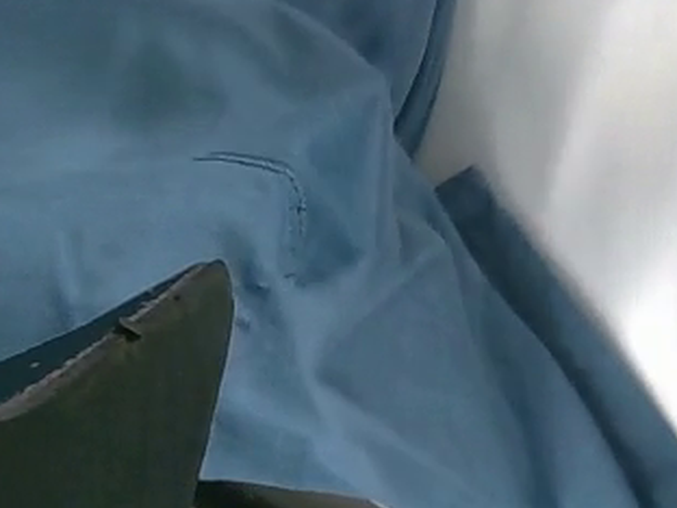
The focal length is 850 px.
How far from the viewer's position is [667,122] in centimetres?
28.1

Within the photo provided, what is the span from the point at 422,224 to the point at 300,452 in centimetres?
9.7

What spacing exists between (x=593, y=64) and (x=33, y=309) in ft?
0.720

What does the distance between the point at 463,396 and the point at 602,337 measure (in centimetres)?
5.5

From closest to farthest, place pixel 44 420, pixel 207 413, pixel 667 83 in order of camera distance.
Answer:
pixel 44 420, pixel 207 413, pixel 667 83

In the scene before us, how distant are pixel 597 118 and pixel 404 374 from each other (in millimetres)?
113

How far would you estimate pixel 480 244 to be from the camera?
0.314 meters

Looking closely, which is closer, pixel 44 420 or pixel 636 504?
pixel 44 420

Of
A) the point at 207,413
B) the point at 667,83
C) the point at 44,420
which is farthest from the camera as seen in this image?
the point at 667,83

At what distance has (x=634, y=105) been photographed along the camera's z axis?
28.5 cm

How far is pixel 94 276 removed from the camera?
1.038ft

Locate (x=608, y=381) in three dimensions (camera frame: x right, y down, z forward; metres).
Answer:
(0.097, 0.046, 0.299)

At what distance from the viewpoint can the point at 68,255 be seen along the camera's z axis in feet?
1.033

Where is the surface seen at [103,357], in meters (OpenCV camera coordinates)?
(-0.028, 0.012, 0.108)

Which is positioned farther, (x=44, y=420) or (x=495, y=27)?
(x=495, y=27)

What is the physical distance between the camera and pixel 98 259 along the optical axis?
1.023ft

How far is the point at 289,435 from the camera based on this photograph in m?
0.319

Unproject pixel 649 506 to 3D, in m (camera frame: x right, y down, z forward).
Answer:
(0.110, 0.090, 0.295)

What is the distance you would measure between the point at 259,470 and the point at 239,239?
0.337 feet

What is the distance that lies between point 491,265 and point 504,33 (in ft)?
0.284

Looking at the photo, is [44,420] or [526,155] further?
[526,155]

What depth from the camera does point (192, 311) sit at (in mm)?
138

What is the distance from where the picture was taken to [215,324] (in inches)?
5.96
